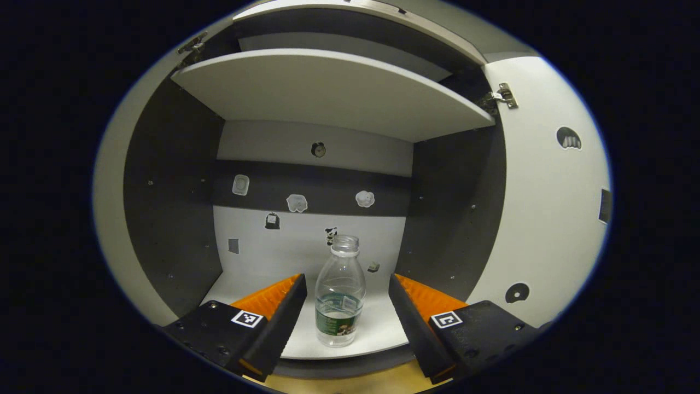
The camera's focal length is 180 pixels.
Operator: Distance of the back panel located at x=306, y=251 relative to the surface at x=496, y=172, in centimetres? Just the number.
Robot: 40.6
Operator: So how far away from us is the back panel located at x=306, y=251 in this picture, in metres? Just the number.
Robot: 0.367
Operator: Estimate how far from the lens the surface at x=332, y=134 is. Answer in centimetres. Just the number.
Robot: 34.7
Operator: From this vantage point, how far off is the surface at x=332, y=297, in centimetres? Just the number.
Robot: 16.0
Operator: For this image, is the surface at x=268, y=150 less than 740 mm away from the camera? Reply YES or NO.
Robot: YES
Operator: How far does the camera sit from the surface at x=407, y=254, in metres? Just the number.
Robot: 0.390
